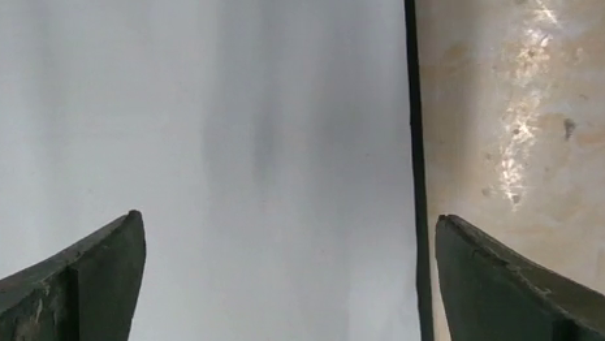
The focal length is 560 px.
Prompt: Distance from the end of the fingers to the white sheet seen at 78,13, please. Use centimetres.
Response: Approximately 9.9 centimetres.

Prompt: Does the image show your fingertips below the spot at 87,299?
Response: No.

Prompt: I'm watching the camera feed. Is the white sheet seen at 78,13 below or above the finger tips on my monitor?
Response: Above.

